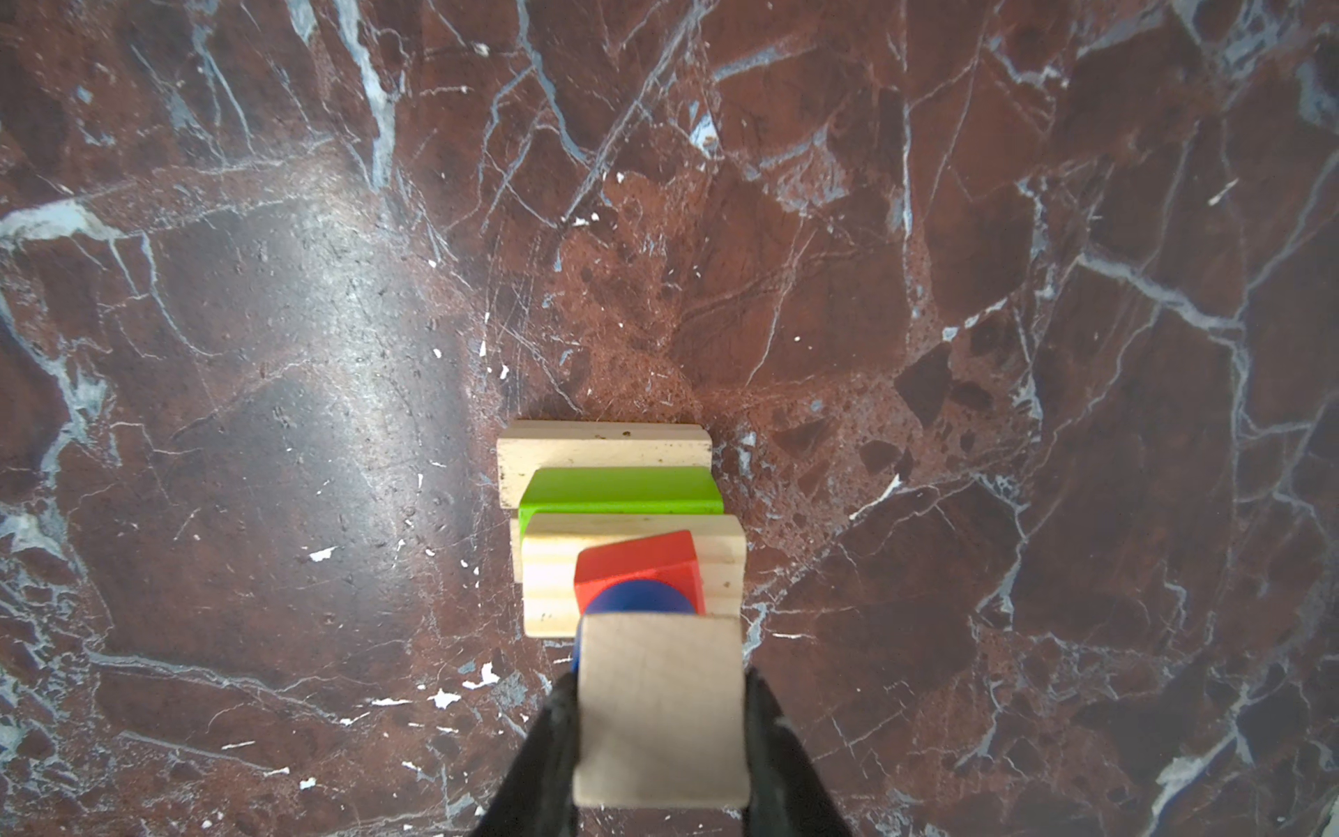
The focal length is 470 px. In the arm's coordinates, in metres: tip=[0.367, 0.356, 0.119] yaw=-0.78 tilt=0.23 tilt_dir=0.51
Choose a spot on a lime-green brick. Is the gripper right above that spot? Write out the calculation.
Lime-green brick: at (565, 489)
Going straight down, the gripper lands at: (647, 691)
Gap right in the image ≈ -0.022 m
Gap up in the image ≈ 0.016 m
Image right, in the arm's axes = (cos(yaw), sin(yaw)) = (cos(-0.78), sin(-0.78)) = (0.711, -0.703)
Image up, in the arm's axes = (-sin(yaw), cos(yaw)) = (0.703, 0.711)
Move = gap right × image right + gap up × image up = -0.022 × (0.711, -0.703) + 0.016 × (0.703, 0.711) = (-0.004, 0.027) m
Target = tip + move = (0.367, 0.356) + (-0.004, 0.027) = (0.363, 0.383) m
Distance to move = √((-0.004)² + 0.027²) = 0.027 m
Lined up (within 0.02 m)? 0.027 ≥ 0.02, so no
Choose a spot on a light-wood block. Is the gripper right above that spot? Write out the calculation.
Light-wood block: at (662, 664)
Going straight down, the gripper lands at: (647, 691)
Gap right in the image ≈ 0.003 m
Gap up in the image ≈ 0.011 m
Image right, in the arm's axes = (cos(yaw), sin(yaw)) = (cos(-0.78), sin(-0.78)) = (0.711, -0.703)
Image up, in the arm's axes = (-sin(yaw), cos(yaw)) = (0.703, 0.711)
Move = gap right × image right + gap up × image up = 0.003 × (0.711, -0.703) + 0.011 × (0.703, 0.711) = (0.010, 0.006) m
Target = tip + move = (0.367, 0.356) + (0.010, 0.006) = (0.377, 0.362) m
Distance to move = √(0.010² + 0.006²) = 0.012 m
Lined up (within 0.02 m)? 0.012 < 0.02, so yes
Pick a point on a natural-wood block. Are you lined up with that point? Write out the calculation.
Natural-wood block: at (537, 446)
Going straight down, the gripper lands at: (647, 691)
Gap right in the image ≈ -0.032 m
Gap up in the image ≈ 0.024 m
Image right, in the arm's axes = (cos(yaw), sin(yaw)) = (cos(-0.78), sin(-0.78)) = (0.711, -0.703)
Image up, in the arm's axes = (-sin(yaw), cos(yaw)) = (0.703, 0.711)
Move = gap right × image right + gap up × image up = -0.032 × (0.711, -0.703) + 0.024 × (0.703, 0.711) = (-0.006, 0.040) m
Target = tip + move = (0.367, 0.356) + (-0.006, 0.040) = (0.361, 0.396) m
Distance to move = √((-0.006)² + 0.040²) = 0.040 m
Lined up (within 0.02 m)? 0.040 ≥ 0.02, so no
